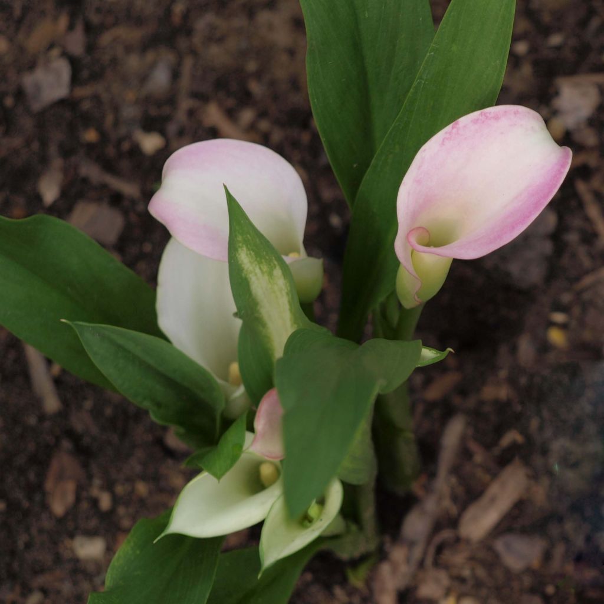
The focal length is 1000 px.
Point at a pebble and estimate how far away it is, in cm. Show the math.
Pixel: (48, 84)
Opposite edges: (28, 102), (69, 64)
Span in the image = sqrt((69 - 28)**2 + (102 - 64)**2) = 56 px
Actual span ~ 3.5 cm
Depth = focal length * actual span / span in the image = 1000 * 3.5 / 56 = 62.5 cm
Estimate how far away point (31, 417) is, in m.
0.563
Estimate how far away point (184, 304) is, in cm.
39.2
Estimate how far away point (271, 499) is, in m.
0.350
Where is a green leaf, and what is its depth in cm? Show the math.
Pixel: (259, 299)
Opposite edges: (226, 189), (265, 394)
Span in the image = sqrt((265 - 226)**2 + (394 - 189)**2) = 209 px
Actual span ~ 7.1 cm
Depth = focal length * actual span / span in the image = 1000 * 7.1 / 209 = 34.0 cm
